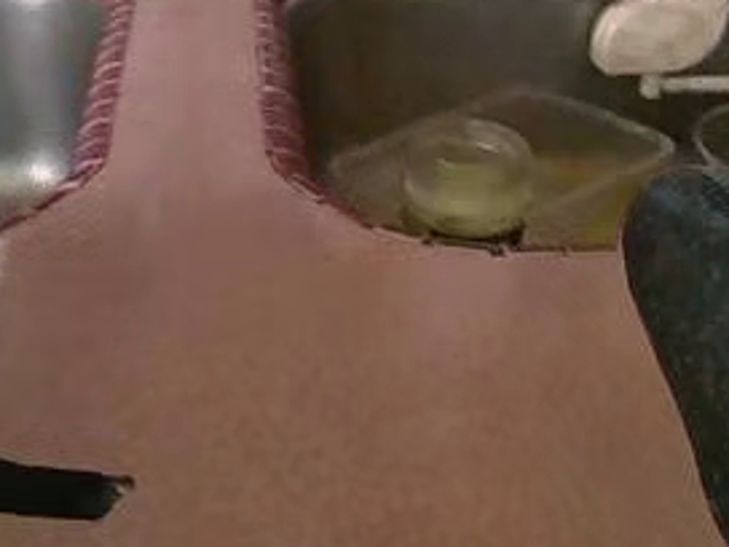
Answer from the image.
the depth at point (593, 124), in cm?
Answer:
65.8 cm.
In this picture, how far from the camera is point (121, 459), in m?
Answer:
0.278 m.
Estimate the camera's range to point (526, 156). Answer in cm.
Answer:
48.1 cm.
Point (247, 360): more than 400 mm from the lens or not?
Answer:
Nope.
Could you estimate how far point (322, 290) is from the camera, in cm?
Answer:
34.5 cm.
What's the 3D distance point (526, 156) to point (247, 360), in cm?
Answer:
21.1 cm.
